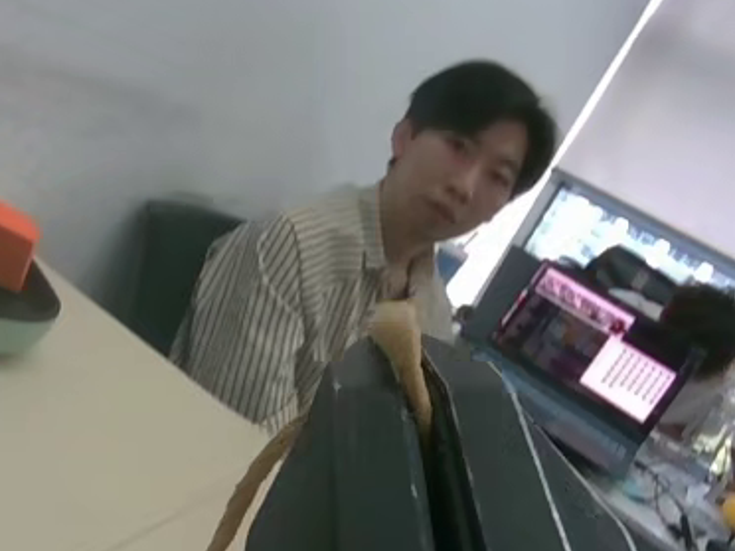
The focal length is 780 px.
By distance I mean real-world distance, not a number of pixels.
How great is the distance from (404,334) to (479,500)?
2.2 cm

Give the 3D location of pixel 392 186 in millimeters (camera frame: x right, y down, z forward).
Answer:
(32, -126, 1119)

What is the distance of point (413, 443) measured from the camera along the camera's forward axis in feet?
0.224

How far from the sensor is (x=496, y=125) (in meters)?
1.010

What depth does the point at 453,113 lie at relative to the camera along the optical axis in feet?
3.353

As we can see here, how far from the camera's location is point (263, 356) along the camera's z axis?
108.4 centimetres

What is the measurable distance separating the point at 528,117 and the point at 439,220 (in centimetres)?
17.9

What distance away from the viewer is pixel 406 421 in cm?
7.1

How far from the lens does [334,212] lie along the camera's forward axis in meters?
1.151

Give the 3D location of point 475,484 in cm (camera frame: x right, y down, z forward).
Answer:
(0.9, 1.7, 6.5)

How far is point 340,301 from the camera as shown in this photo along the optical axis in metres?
1.146

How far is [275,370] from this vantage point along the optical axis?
1.094 meters

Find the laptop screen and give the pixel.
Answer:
[593,354]

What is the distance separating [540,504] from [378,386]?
1.9 centimetres
